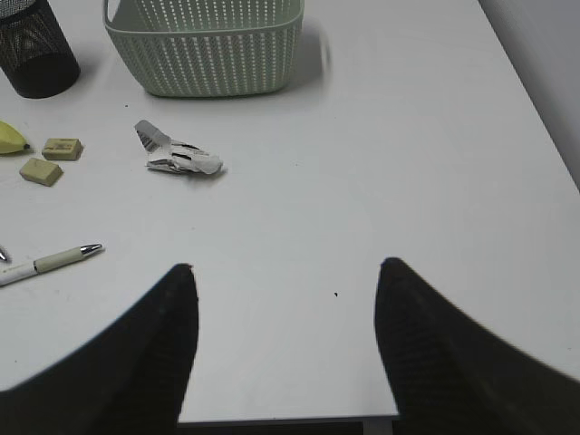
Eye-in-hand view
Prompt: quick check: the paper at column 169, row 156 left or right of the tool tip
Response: left

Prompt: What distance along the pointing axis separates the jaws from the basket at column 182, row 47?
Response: 37.4 cm

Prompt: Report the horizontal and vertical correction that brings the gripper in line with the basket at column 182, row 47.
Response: 9.8 cm to the left, 2.7 cm up

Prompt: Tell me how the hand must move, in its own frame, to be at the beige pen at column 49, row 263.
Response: 19.8 cm to the left, 13.3 cm down, 23.0 cm forward

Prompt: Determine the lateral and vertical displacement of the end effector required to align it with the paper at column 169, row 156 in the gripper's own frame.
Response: 11.0 cm to the left, 6.9 cm down

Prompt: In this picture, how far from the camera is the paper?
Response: 44.0 cm

